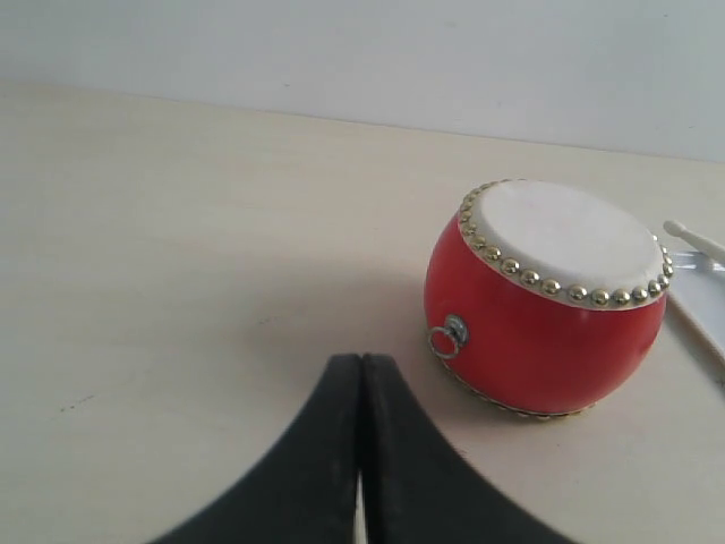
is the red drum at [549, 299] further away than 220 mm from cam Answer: Yes.
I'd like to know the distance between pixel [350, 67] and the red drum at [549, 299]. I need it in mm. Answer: 444
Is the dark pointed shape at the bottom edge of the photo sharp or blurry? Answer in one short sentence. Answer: It looks blurry and out of focus.
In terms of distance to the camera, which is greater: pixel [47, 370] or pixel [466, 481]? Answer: pixel [47, 370]
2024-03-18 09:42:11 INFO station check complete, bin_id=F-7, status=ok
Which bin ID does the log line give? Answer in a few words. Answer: Bin F-7
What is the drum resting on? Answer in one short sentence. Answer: The drum is resting on a pale, wood-like surface.
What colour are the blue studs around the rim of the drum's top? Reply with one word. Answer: Gold
